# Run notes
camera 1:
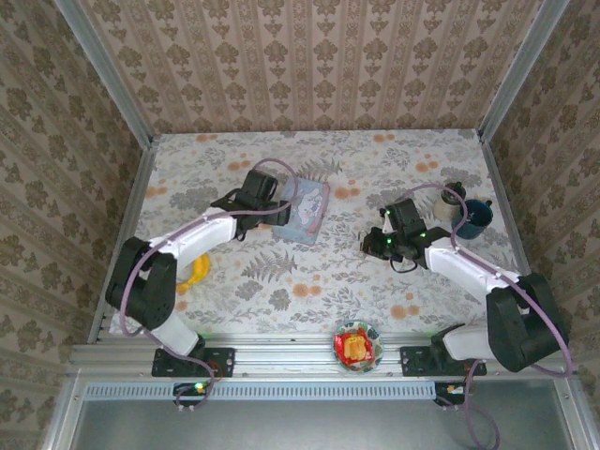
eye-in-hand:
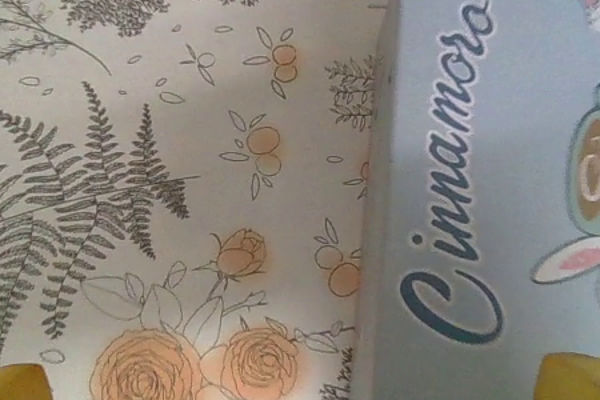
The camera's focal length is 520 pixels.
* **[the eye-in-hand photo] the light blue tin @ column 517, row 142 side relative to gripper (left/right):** right
